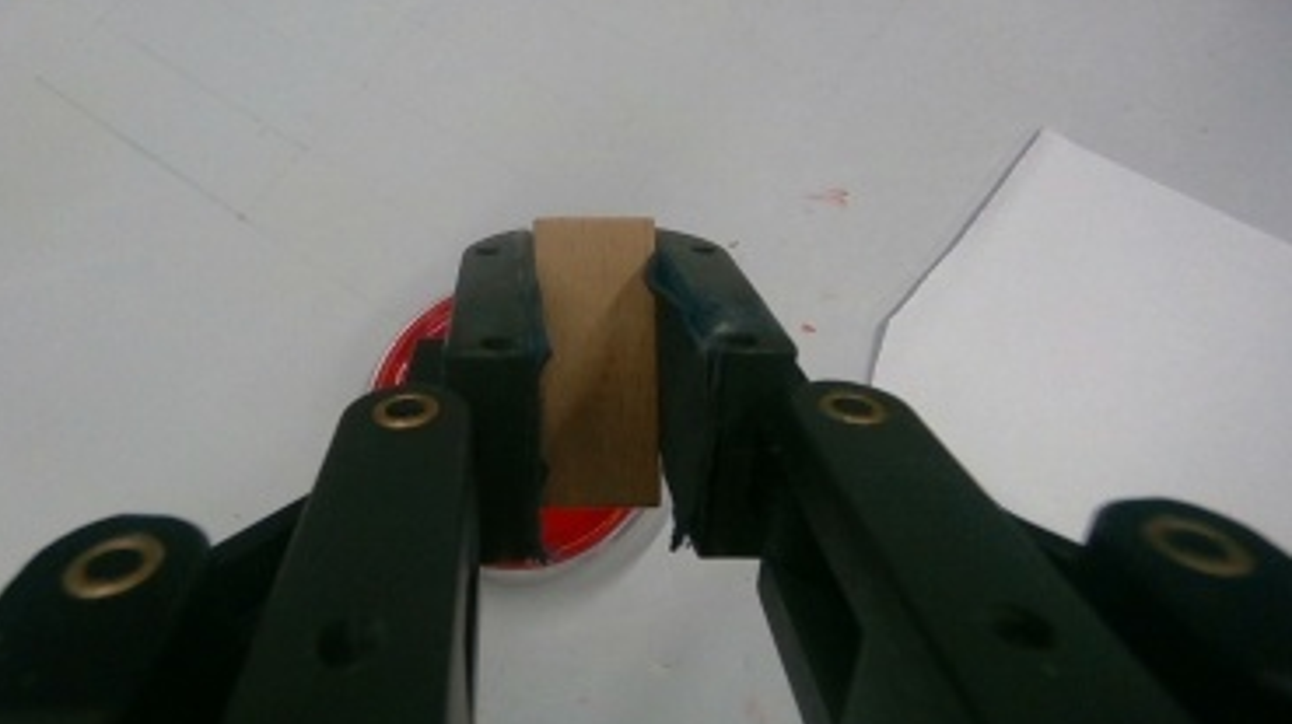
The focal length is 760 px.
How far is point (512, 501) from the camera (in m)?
0.083
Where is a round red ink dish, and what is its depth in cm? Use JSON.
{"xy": [579, 529], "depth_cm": 18.3}
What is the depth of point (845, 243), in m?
0.219
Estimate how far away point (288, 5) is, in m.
0.266
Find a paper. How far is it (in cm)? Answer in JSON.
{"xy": [1087, 348], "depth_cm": 20.2}
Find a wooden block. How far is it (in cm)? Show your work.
Position in the image: (593, 250)
Opposite edges: (593, 217), (601, 504)
Size in pixels = √((601 - 593)² + (504 - 217)²) = 287 px
Physical size ≈ 3.8 cm
Distance from the camera = focal length · physical size / size in pixels = 760 · 3.8 / 287 = 10.1 cm
